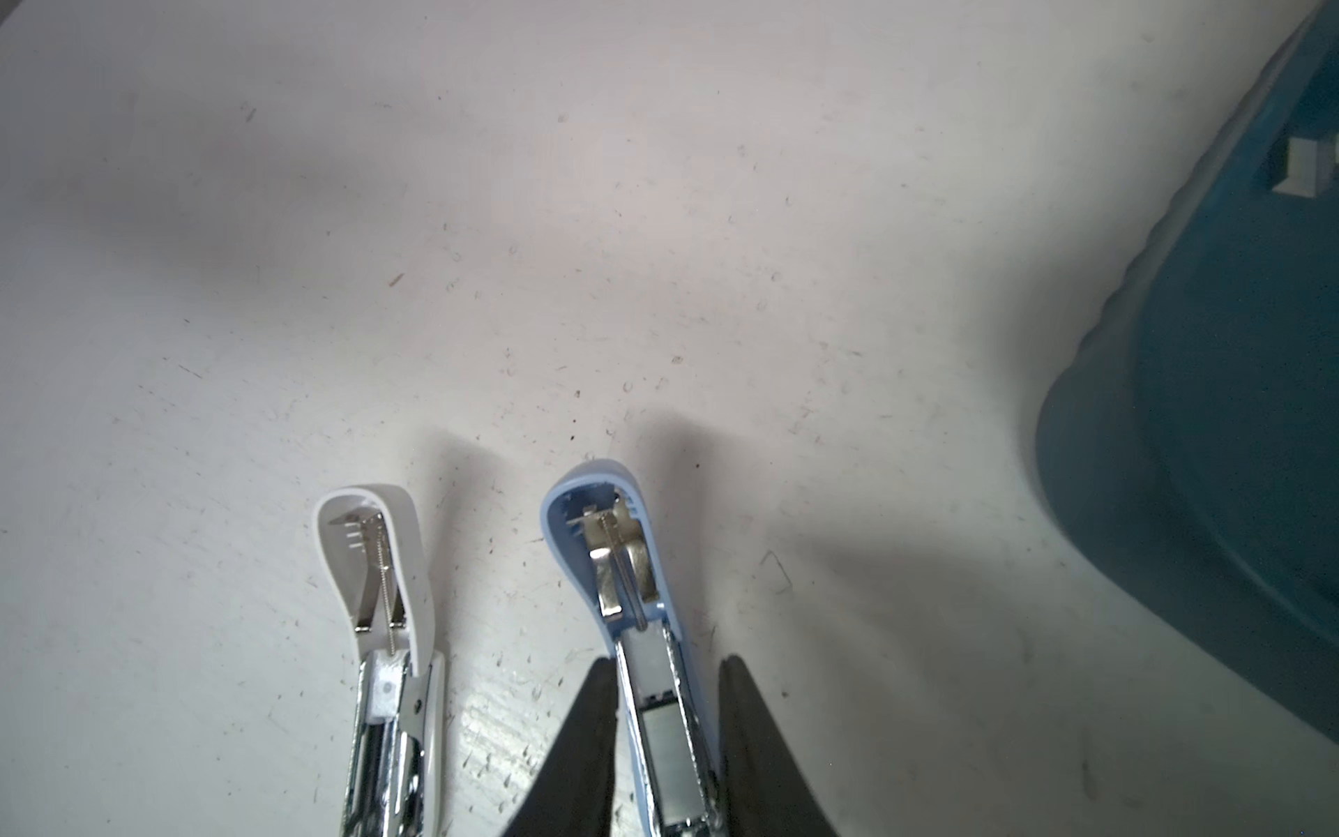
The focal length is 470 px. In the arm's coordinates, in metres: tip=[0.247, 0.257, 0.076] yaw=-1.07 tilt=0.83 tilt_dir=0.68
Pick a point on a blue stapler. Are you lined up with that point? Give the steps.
Blue stapler: pixel (623, 573)
Going straight down, the gripper lands at: (699, 645)
Gap right in the image ~ -0.019 m
Gap up in the image ~ 0.020 m
Image right, in the arm's axes = (cos(yaw), sin(yaw)) = (cos(-1.07), sin(-1.07)) = (0.480, -0.877)
Image up, in the arm's axes = (-sin(yaw), cos(yaw)) = (0.877, 0.480)
Move = gap right * image right + gap up * image up = -0.019 * (0.480, -0.877) + 0.020 * (0.877, 0.480) = (0.008, 0.026) m
Goal = tip + move = (0.247, 0.257) + (0.008, 0.026) = (0.255, 0.283) m
Distance to move = sqrt(0.008**2 + 0.026**2) = 0.027 m
Lined up (within 0.02 m)? 0.027 >= 0.02, so no
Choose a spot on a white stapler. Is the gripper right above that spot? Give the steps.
White stapler: pixel (384, 623)
Going straight down, the gripper lands at: (699, 645)
Gap right in the image ~ -0.100 m
Gap up in the image ~ 0.007 m
Image right, in the arm's axes = (cos(yaw), sin(yaw)) = (cos(-1.07), sin(-1.07)) = (0.480, -0.877)
Image up, in the arm's axes = (-sin(yaw), cos(yaw)) = (0.877, 0.480)
Move = gap right * image right + gap up * image up = -0.100 * (0.480, -0.877) + 0.007 * (0.877, 0.480) = (-0.042, 0.091) m
Goal = tip + move = (0.247, 0.257) + (-0.042, 0.091) = (0.205, 0.348) m
Distance to move = sqrt((-0.042)**2 + 0.091**2) = 0.100 m
Lined up (within 0.02 m)? 0.100 >= 0.02, so no
